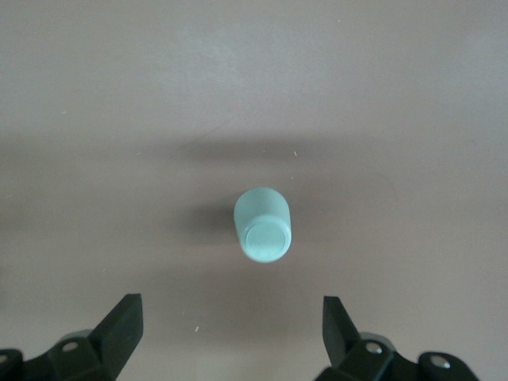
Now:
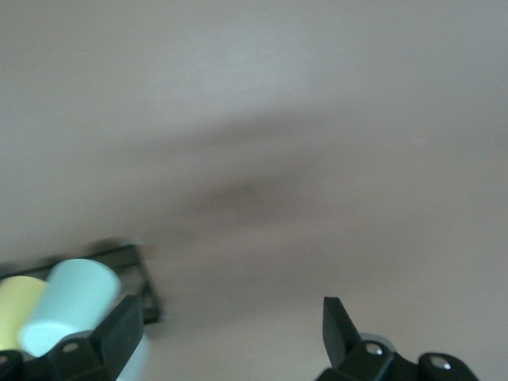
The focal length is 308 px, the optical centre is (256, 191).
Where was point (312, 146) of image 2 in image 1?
[171, 136]
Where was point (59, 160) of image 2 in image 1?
out of view
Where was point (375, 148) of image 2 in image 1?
[239, 152]
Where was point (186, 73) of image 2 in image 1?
[39, 24]
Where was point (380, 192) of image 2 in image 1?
[241, 201]
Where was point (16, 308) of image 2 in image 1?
out of view
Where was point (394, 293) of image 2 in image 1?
[246, 313]
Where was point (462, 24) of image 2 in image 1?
[344, 42]
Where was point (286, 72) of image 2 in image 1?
[151, 50]
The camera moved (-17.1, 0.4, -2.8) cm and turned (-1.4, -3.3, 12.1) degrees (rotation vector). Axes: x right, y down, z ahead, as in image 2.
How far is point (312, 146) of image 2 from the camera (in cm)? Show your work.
Same point in image 1: (171, 136)
Lens distortion: small
Corrected for the turn = (171, 136) rotated by (1.4, 3.3, -12.1) degrees = (179, 146)
Disparity in x = 179 - 312 = -133 px
Pixels from centre = 179 - 256 = -77 px
Depth = (focal length * move right - pixels from centre * move ahead) / disparity = (308 * (-17.1) - (-77) * (-2.8)) / (-133) = (-5266.8 - 215.6) / (-133) = -5482.4 / (-133) = 41.2 cm
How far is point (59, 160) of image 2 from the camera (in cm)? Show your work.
Same point in image 1: out of view, so can't triangulate
Depth ≈ 40.2 cm
